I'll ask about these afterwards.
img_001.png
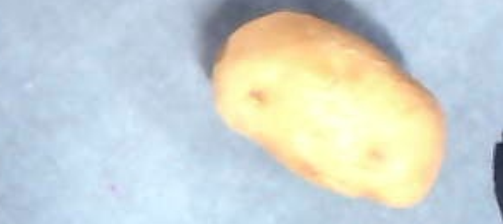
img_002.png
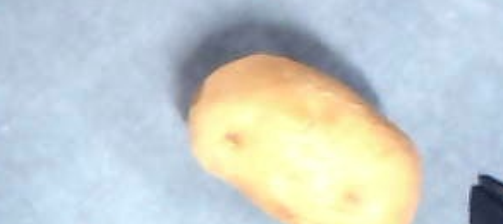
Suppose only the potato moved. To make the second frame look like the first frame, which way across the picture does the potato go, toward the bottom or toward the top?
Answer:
toward the top
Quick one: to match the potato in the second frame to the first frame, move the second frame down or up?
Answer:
up
